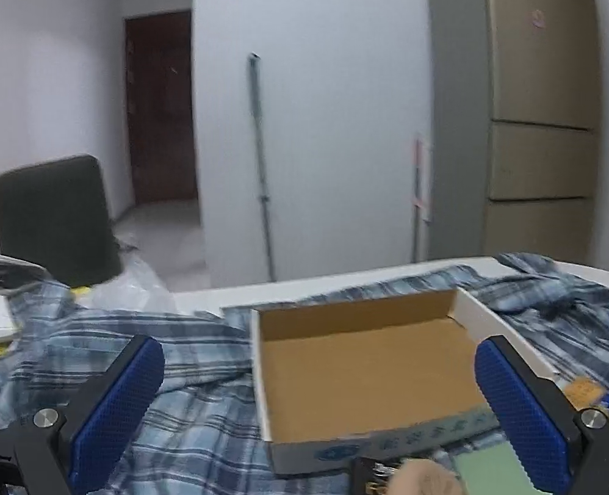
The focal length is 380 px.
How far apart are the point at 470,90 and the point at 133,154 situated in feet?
12.046

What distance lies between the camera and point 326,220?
151.5cm

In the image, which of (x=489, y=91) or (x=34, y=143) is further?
(x=34, y=143)

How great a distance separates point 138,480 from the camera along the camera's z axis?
215 millimetres

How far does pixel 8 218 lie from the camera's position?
763mm

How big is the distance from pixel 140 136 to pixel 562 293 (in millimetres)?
4143

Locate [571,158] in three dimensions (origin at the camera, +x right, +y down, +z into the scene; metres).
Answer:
(0.918, -0.295, 1.027)

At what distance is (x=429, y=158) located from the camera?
1480 mm

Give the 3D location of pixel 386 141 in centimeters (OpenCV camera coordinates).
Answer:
(32.8, -42.4, 143.6)

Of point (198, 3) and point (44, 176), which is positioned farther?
point (198, 3)

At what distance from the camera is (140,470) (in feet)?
0.726

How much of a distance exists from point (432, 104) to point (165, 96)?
10.358ft

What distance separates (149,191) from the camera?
3.922 metres

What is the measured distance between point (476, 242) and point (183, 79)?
11.453ft

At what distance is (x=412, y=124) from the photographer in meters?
1.424

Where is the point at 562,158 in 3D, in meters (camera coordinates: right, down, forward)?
(0.871, -0.292, 1.022)

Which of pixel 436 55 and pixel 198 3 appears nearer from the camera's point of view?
pixel 198 3

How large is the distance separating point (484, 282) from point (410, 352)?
0.177 m

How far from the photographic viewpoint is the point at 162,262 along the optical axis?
101.72 inches

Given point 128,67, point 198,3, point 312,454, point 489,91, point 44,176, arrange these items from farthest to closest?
point 128,67 > point 198,3 > point 489,91 > point 44,176 > point 312,454

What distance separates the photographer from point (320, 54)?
1293mm

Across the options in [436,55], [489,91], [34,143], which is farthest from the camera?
[34,143]

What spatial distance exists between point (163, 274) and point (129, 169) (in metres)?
2.052
